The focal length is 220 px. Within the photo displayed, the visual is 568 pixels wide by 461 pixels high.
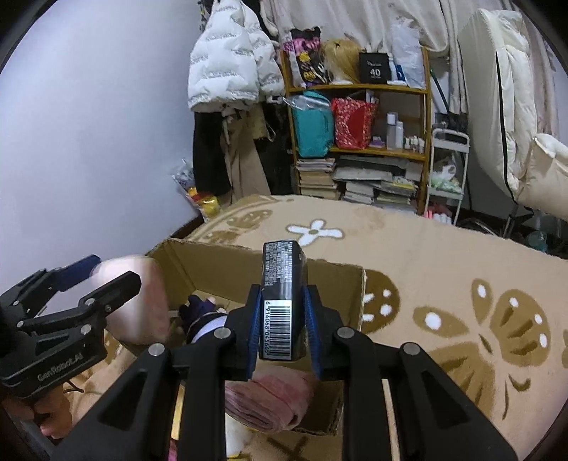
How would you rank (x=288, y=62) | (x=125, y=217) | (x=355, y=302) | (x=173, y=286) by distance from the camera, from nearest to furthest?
(x=355, y=302), (x=173, y=286), (x=288, y=62), (x=125, y=217)

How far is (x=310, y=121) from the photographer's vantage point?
907 millimetres

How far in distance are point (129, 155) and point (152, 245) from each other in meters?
0.531

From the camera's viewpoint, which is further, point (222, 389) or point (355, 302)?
point (355, 302)

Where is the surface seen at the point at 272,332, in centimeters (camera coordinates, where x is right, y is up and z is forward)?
(-0.5, -4.6, 9.7)

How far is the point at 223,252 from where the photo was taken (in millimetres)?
233

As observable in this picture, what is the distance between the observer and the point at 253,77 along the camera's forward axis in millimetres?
705

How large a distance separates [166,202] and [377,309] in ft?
3.932

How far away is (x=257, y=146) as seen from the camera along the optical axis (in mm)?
1086

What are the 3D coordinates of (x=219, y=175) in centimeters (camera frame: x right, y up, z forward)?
(-32.7, 30.6, 106.6)

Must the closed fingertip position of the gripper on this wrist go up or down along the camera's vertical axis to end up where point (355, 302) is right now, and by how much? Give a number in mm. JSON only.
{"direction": "down", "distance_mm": 26}

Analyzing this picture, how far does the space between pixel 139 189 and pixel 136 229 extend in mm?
218

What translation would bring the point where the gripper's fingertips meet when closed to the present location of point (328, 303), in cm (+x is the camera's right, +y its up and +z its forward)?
(4.8, -3.9, 9.9)

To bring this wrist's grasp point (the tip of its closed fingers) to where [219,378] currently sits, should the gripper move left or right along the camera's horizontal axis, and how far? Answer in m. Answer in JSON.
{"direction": "left", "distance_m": 0.021}

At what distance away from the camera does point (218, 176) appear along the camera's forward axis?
3.489 ft

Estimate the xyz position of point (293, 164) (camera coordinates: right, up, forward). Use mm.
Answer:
(52, 389, 1152)

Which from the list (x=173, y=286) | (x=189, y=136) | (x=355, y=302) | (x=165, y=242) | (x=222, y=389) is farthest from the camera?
(x=189, y=136)

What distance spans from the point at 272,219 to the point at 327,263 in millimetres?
309

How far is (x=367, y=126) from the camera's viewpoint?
883 mm

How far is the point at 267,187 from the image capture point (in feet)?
3.804

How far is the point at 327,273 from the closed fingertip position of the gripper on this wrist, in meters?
0.083

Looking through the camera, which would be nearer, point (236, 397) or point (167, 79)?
point (236, 397)

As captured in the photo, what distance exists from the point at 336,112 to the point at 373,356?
1061 millimetres

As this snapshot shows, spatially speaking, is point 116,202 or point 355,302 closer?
point 355,302

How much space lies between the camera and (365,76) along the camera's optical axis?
2.459 ft

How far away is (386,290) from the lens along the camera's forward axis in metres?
0.285

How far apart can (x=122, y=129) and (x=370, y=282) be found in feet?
3.871
